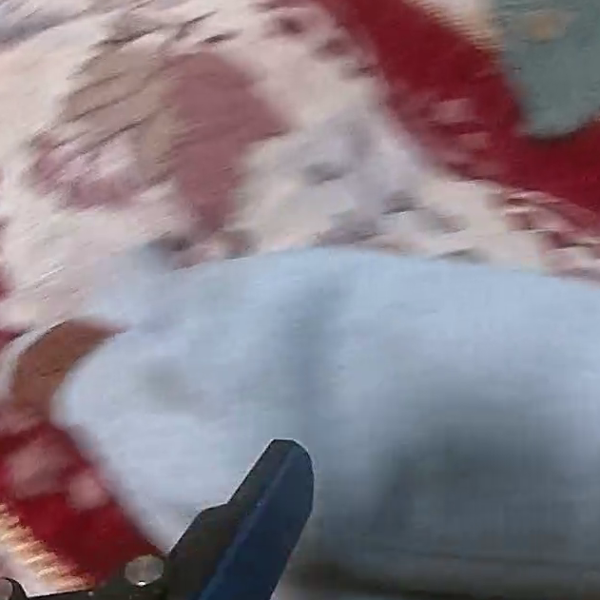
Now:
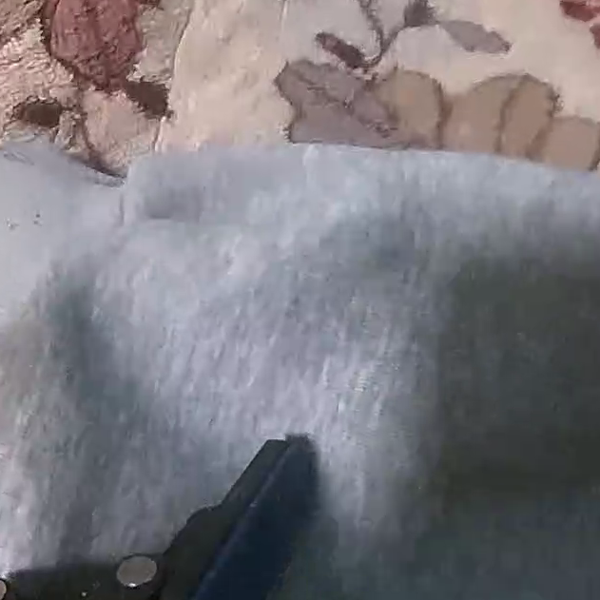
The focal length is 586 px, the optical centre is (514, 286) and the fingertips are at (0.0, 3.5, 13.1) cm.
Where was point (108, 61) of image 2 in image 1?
[215, 215]
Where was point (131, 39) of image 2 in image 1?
[229, 202]
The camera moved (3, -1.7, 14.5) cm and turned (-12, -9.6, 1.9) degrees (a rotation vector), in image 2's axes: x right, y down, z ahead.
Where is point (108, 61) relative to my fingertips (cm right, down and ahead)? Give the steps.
In image 1: (215, 215)
Lens distortion: too large to triangulate
Estimated depth ≈ 16.8 cm
Right of the camera ≈ -15.2 cm
Down from the camera ≈ -8.4 cm
Offset = (right, down, depth) − fingertips = (-15.2, -8.4, 16.8) − (0.0, 3.5, 13.1) = (-15.2, -11.9, 3.7) cm
Is that point where the fingertips would close? no
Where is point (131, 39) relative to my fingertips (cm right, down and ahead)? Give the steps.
In image 1: (229, 202)
Lens distortion: too large to triangulate
Estimated depth ≈ 17.4 cm
Right of the camera ≈ -14.7 cm
Down from the camera ≈ -9.5 cm
Offset = (right, down, depth) − fingertips = (-14.7, -9.5, 17.4) − (0.0, 3.5, 13.1) = (-14.7, -13.0, 4.3) cm
Is that point where the fingertips would close? no
